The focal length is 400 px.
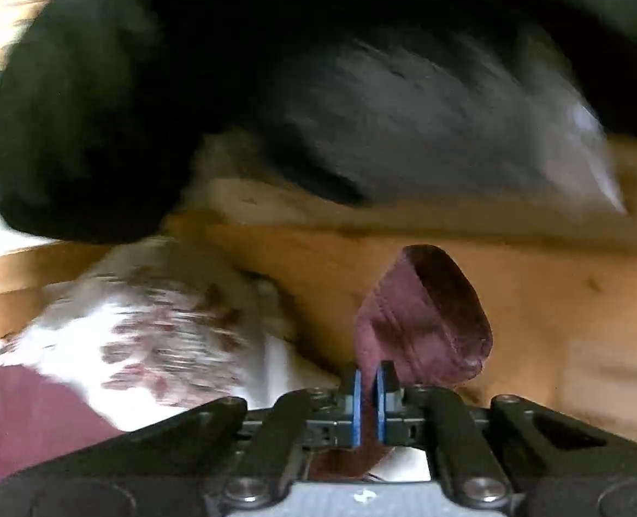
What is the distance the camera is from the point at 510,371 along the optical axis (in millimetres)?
252

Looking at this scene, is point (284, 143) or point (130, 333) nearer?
point (284, 143)

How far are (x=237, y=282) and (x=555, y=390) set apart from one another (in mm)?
321

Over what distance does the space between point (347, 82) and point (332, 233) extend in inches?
6.36

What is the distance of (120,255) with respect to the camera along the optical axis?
42.8cm

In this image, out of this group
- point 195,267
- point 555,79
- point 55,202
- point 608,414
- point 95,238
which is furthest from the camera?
point 195,267

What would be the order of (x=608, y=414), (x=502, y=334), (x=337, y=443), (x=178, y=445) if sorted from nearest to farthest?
(x=178, y=445)
(x=337, y=443)
(x=608, y=414)
(x=502, y=334)

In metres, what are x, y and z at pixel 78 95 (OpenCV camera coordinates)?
(-0.185, -0.123, 0.251)

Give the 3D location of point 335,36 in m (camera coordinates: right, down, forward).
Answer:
(0.007, -0.141, 0.231)

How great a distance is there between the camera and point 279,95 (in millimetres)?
278

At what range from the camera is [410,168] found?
0.761 ft

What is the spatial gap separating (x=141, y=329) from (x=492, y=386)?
0.990 ft

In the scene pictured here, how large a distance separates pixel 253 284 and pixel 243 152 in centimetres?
14.3

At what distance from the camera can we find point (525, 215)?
223mm

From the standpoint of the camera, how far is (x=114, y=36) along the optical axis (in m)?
0.241

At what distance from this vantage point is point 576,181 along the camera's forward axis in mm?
174

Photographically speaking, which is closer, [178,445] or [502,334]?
[178,445]

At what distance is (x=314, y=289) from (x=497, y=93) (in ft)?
0.910

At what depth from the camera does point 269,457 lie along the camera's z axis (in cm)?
6.6

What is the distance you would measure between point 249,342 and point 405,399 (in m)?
0.280

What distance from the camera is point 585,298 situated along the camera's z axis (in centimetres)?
20.1

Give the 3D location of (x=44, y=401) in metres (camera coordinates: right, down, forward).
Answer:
(-0.236, 0.115, 0.270)

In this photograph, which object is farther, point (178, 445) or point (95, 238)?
point (95, 238)
